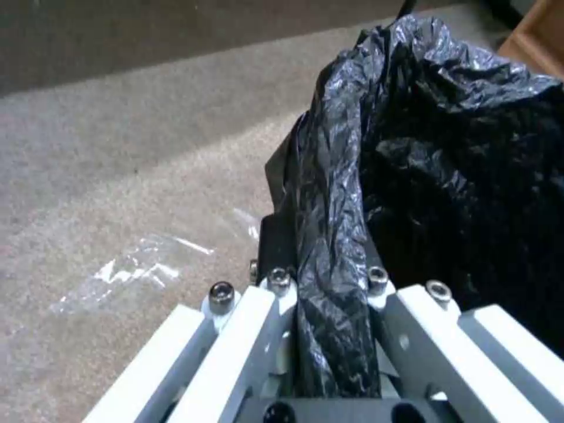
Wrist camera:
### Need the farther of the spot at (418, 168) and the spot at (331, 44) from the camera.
spot at (331, 44)

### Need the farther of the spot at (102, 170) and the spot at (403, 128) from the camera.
spot at (102, 170)

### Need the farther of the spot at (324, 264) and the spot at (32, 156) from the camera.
spot at (32, 156)

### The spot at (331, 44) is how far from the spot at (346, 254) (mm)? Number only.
587

